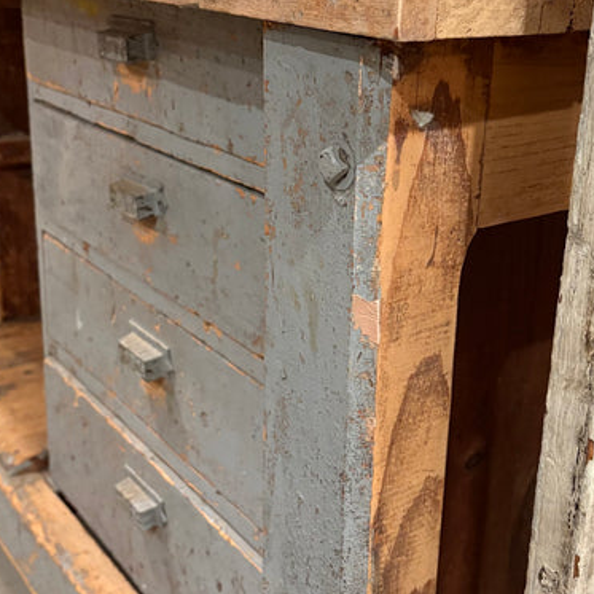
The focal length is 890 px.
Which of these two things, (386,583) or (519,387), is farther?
(519,387)

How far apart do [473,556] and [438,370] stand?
0.95 feet

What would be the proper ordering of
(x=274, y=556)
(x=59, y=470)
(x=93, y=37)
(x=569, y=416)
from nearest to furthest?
1. (x=569, y=416)
2. (x=274, y=556)
3. (x=93, y=37)
4. (x=59, y=470)

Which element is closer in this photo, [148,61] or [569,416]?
[569,416]

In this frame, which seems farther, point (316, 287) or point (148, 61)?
point (148, 61)

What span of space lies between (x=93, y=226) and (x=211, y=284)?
283mm

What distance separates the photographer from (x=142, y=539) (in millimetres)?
1085

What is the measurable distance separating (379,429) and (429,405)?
0.05 m

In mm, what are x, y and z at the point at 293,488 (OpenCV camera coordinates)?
(-2, 152, 716)

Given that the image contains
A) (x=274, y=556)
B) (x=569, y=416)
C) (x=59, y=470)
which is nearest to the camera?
(x=569, y=416)

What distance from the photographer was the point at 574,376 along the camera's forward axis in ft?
1.74

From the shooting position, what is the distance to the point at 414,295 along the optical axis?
1.98 feet

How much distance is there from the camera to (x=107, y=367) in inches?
43.2

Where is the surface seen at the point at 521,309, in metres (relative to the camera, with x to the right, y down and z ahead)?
(0.20, 0.01, 0.79)

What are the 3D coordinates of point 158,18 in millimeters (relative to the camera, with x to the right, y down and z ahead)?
(-130, -262, 828)

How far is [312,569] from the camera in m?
0.71

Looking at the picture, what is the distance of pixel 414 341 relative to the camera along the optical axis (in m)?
0.62

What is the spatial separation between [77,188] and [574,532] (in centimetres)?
74

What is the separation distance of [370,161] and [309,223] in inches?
3.4

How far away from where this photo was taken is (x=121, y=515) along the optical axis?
1132 millimetres

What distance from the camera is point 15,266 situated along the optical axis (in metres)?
1.80

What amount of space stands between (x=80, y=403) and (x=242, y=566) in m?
0.40

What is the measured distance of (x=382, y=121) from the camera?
0.54 m
